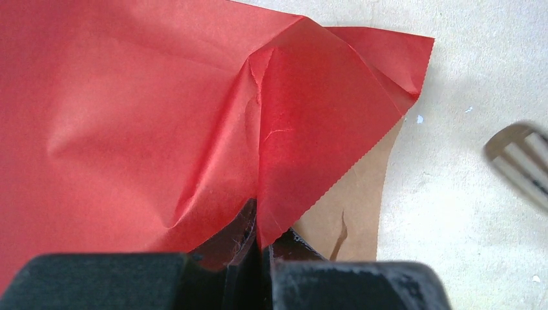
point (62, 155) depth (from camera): 0.259 m
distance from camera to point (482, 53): 0.214 m
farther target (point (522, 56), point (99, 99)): point (99, 99)
